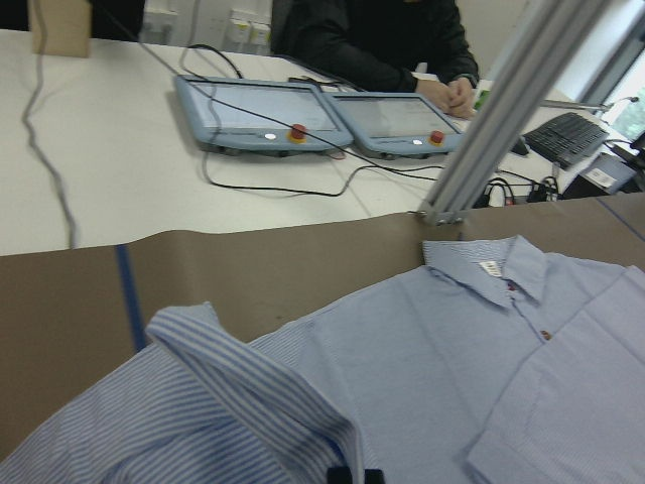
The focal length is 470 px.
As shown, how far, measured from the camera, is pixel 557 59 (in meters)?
0.474

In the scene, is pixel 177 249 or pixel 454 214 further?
pixel 454 214

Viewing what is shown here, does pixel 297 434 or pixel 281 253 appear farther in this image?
pixel 281 253

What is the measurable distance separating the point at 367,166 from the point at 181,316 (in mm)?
741

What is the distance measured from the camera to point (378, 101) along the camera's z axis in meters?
1.053

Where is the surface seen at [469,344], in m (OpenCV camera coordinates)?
(0.149, 0.101, 0.478)

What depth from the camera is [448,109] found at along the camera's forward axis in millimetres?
1179

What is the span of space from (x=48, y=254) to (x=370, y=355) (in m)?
0.297

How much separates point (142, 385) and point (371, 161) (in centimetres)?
68.0

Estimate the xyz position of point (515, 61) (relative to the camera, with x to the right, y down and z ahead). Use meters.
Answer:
(0.199, -0.190, 0.483)

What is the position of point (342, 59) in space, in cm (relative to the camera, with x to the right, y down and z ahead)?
(4.5, -43.7, 110.8)

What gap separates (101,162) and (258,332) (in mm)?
421

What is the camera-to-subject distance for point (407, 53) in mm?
1314

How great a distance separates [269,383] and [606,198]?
87.4cm

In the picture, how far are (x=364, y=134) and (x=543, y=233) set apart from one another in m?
0.387

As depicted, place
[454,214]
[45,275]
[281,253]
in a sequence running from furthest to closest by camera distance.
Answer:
[454,214] > [281,253] > [45,275]

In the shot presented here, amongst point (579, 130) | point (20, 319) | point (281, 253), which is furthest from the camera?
point (579, 130)

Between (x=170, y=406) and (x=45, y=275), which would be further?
(x=45, y=275)

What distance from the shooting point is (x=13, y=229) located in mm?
548

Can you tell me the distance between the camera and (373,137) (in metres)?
0.919

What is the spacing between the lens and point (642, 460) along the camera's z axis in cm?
42.5

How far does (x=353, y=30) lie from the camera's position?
4.050ft

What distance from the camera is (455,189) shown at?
22.47 inches
